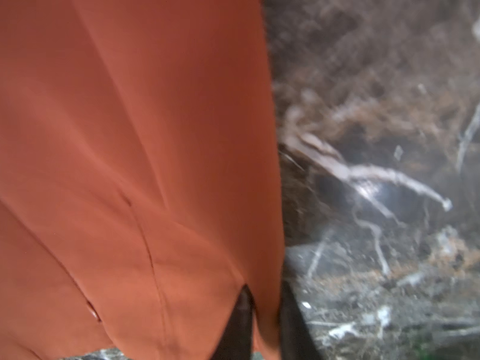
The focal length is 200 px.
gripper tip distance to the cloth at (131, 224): 8.0 cm
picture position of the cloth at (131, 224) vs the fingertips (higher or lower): higher
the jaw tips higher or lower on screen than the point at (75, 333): higher
